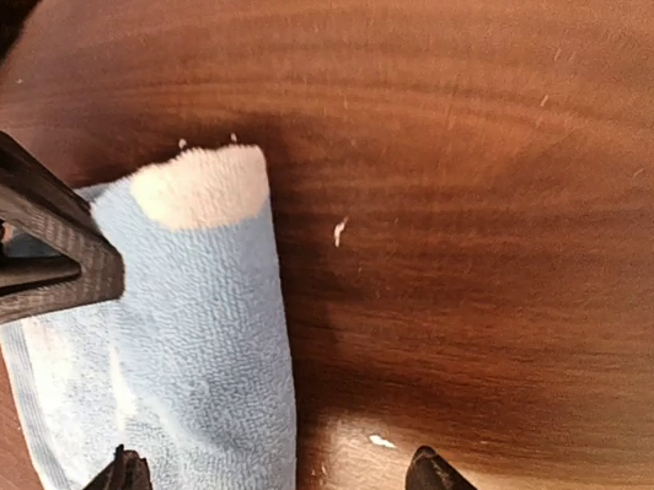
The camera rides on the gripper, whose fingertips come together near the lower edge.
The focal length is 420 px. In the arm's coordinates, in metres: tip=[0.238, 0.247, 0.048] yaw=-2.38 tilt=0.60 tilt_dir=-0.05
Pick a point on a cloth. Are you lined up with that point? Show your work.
Cloth: at (171, 370)
Where the gripper would land, going straight down: (327, 416)
Gap right in the picture ~ -0.034 m
Gap up in the picture ~ 0.022 m
Picture right, in the arm's axes = (cos(yaw), sin(yaw)) = (cos(-2.38), sin(-2.38)) = (-0.724, -0.690)
Picture up, in the arm's axes = (-sin(yaw), cos(yaw)) = (0.690, -0.724)
Move = gap right * picture right + gap up * picture up = -0.034 * (-0.724, -0.690) + 0.022 * (0.690, -0.724) = (0.040, 0.008) m
New position = tip + move = (0.238, 0.247) + (0.040, 0.008) = (0.278, 0.255) m
Length of the move = sqrt(0.040**2 + 0.008**2) = 0.041 m
Lined up (within 0.02 m)? 0.041 >= 0.02, so no
